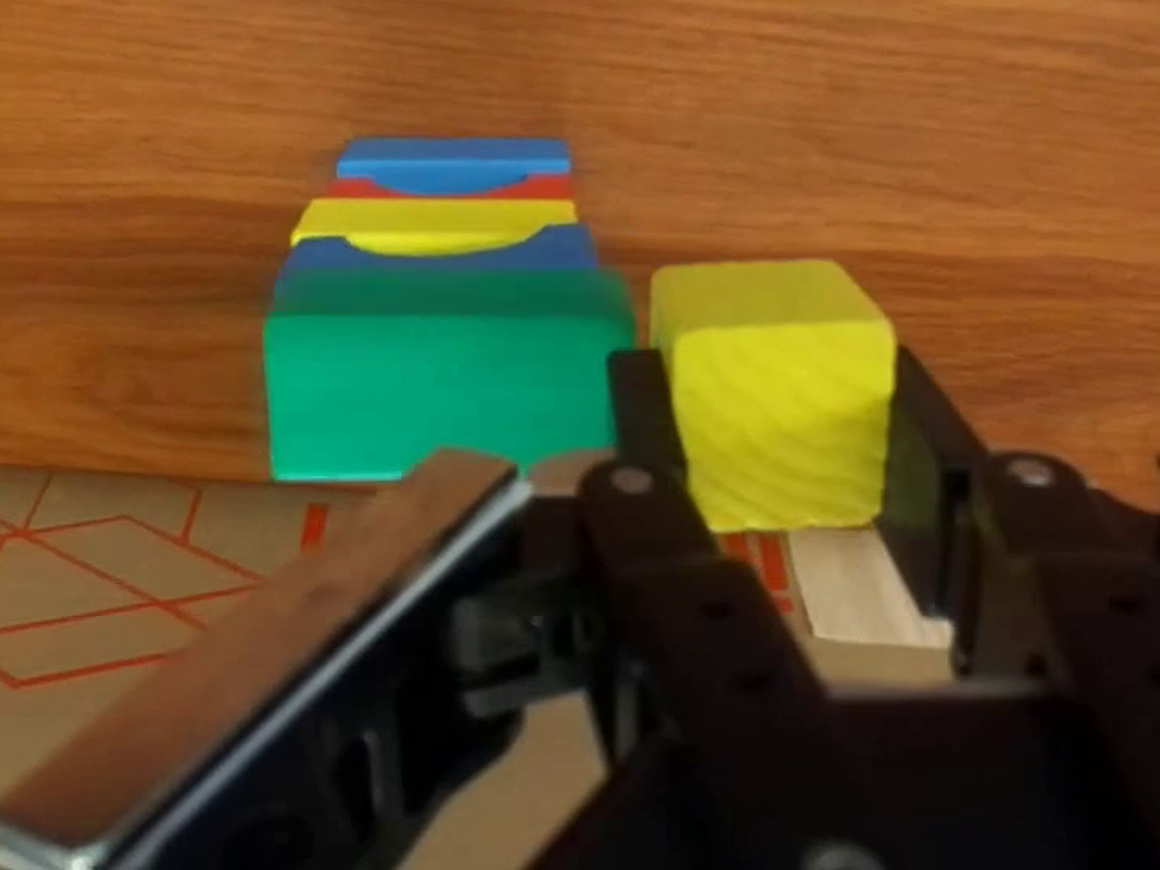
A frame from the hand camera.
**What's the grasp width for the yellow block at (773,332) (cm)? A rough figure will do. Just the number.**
3

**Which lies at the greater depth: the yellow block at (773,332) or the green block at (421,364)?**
green block

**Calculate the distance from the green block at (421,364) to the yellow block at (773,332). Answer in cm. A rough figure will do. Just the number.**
6

